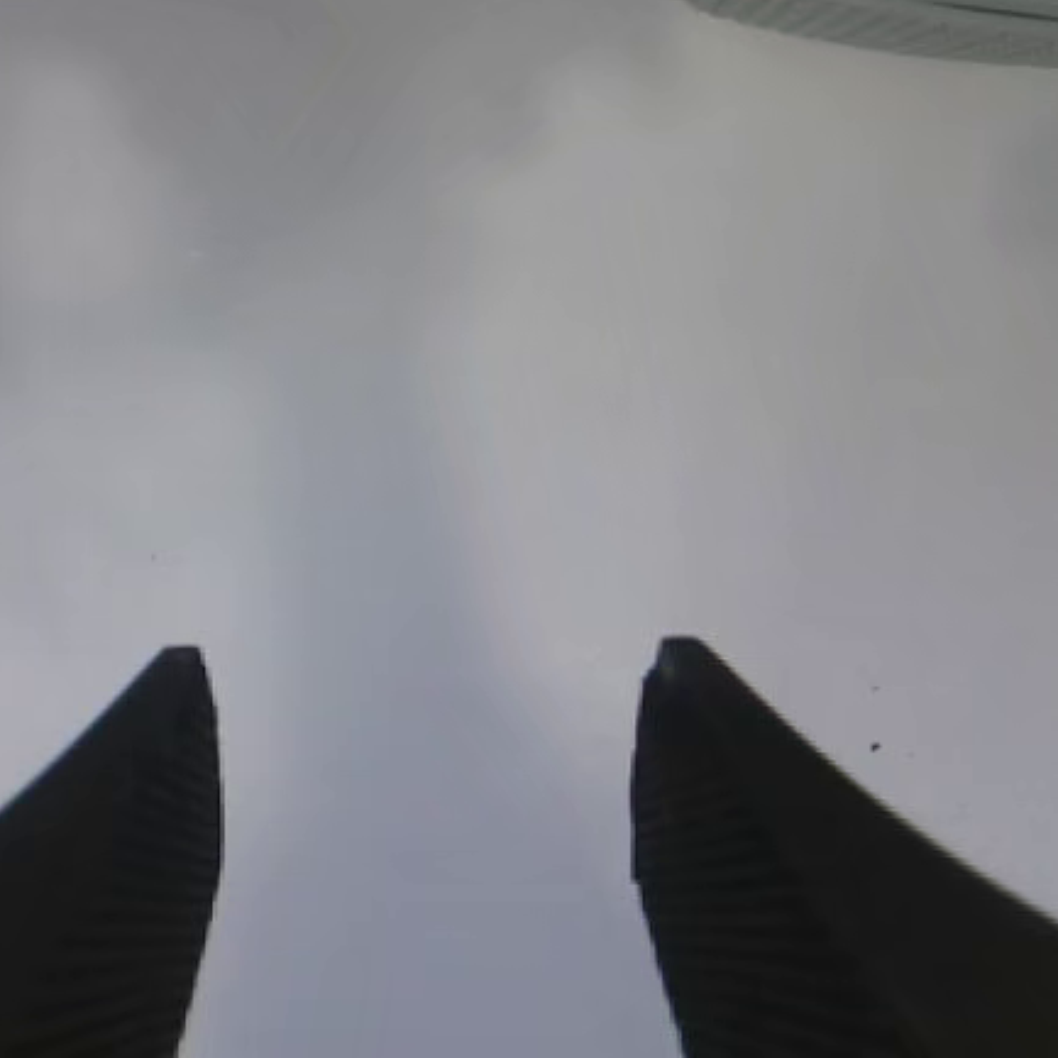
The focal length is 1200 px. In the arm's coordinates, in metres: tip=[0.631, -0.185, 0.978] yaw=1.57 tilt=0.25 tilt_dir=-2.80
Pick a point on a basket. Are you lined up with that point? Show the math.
Basket: at (954, 18)
Going straight down, the gripper lands at: (467, 388)
Gap right in the picture ≈ 0.088 m
Gap up in the picture ≈ 0.078 m
Picture right, in the arm's axes = (cos(yaw), sin(yaw)) = (cos(1.57), sin(1.57)) = (0.001, 1.000)
Picture up, in the arm's axes = (-sin(yaw), cos(yaw)) = (-1.000, 0.001)
Move = gap right × picture right + gap up × picture up = 0.088 × (0.001, 1.000) + 0.078 × (-1.000, 0.001) = (-0.078, 0.088) m
Target = tip + move = (0.631, -0.185) + (-0.078, 0.088) = (0.553, -0.097) m
Distance to move = √((-0.078)² + 0.088²) = 0.118 m
Lined up (within 0.02 m)? 0.118 ≥ 0.02, so no
